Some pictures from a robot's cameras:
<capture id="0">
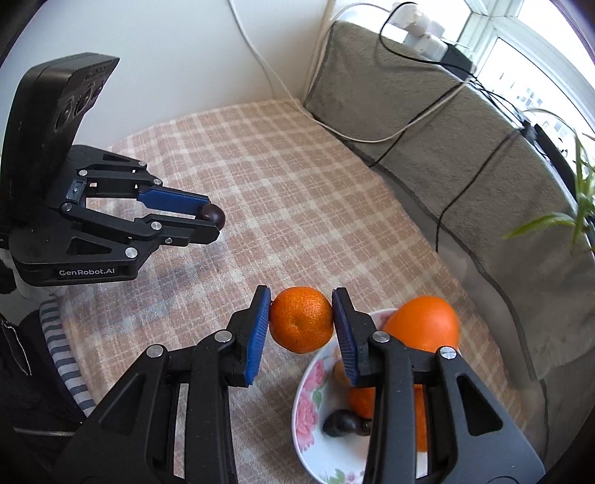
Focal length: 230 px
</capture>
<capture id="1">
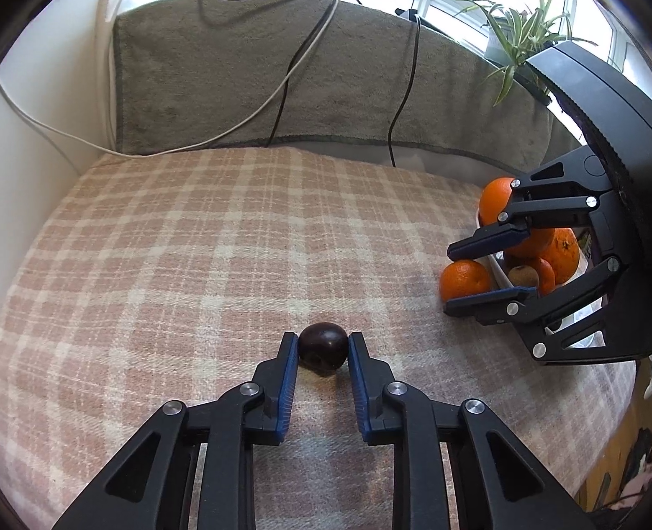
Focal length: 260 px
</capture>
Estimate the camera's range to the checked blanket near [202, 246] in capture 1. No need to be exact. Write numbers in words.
Six inches.
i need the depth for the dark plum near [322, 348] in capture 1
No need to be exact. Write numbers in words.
Four inches.
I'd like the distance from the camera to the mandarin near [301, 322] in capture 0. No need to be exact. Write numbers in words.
Four inches.
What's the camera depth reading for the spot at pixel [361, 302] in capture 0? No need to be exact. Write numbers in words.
Eight inches.
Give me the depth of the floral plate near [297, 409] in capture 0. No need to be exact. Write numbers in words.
Five inches.
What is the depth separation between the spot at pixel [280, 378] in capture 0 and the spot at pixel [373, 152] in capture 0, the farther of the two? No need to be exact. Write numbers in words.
Seven inches.
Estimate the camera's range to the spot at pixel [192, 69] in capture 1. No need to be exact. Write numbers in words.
Eight inches.
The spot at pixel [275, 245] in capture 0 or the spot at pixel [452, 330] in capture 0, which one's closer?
The spot at pixel [452, 330] in capture 0.
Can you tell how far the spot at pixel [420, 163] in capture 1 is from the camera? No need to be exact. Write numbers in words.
Thirteen inches.
